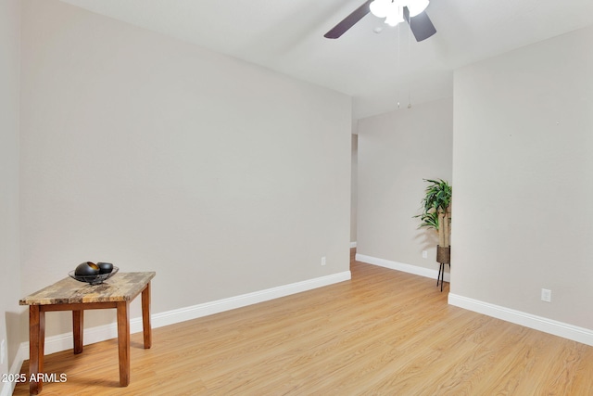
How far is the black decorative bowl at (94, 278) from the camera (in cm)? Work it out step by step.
Edges: (68, 275), (118, 270)
Physical size ≈ 35.2 cm
Apparent size = sqrt((118 - 68)^2 + (275 - 270)^2) = 50 px
Focal length ≈ 280 px
Depth = focal length * physical size / apparent size = 280 * 35.2 / 50 = 197.1 cm
